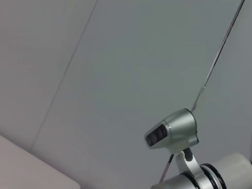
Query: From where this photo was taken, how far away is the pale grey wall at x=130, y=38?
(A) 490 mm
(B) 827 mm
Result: (B) 827 mm
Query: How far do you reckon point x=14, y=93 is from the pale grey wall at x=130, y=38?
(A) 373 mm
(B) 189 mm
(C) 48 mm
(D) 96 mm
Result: (A) 373 mm
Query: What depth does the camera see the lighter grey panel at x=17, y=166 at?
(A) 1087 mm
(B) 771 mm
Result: (B) 771 mm
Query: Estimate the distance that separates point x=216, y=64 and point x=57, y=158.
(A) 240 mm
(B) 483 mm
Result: (B) 483 mm
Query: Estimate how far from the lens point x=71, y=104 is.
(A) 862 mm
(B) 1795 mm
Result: (A) 862 mm
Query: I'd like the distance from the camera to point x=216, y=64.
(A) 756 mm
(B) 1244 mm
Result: (A) 756 mm
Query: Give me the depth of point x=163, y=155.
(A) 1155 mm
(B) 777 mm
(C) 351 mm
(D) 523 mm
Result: (B) 777 mm
